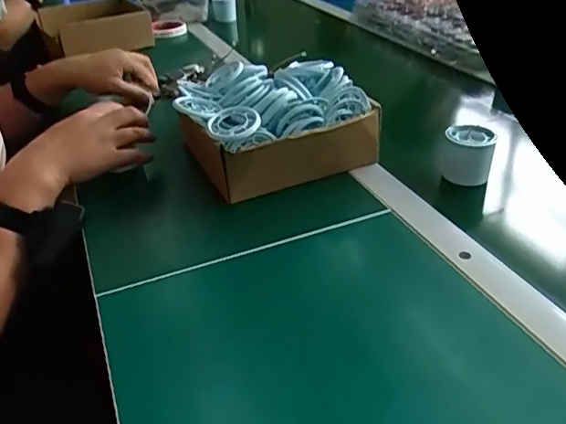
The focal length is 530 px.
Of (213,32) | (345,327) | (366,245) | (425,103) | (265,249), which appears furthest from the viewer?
(425,103)

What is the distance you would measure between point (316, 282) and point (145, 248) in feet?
0.713

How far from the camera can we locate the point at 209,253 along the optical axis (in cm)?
51.0

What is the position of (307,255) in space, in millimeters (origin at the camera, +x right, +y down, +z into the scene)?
(26, 46, 567)

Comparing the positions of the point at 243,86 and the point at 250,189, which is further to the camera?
the point at 243,86

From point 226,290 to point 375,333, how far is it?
0.704ft

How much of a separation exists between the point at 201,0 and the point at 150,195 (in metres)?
0.997

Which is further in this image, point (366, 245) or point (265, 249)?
point (366, 245)

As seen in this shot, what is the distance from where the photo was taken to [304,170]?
595 mm

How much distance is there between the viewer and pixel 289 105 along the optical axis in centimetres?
59.9

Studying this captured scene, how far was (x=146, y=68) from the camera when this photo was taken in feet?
3.104

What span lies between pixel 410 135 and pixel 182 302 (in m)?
1.529

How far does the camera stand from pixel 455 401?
2.244 feet

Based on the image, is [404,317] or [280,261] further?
[404,317]

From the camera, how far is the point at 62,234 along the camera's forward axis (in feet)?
1.802

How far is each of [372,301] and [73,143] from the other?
38.4 centimetres

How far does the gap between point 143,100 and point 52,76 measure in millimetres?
157

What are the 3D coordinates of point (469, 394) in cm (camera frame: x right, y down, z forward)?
(23.7, 23.2, 68.0)

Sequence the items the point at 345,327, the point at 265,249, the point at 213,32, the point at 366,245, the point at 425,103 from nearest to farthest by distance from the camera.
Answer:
the point at 265,249 < the point at 366,245 < the point at 345,327 < the point at 213,32 < the point at 425,103

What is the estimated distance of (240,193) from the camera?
0.574m

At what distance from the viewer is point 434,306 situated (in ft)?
2.111

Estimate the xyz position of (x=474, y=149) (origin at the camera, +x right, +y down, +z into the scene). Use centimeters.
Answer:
(21.1, -6.9, 59.0)

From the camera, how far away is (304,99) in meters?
0.616
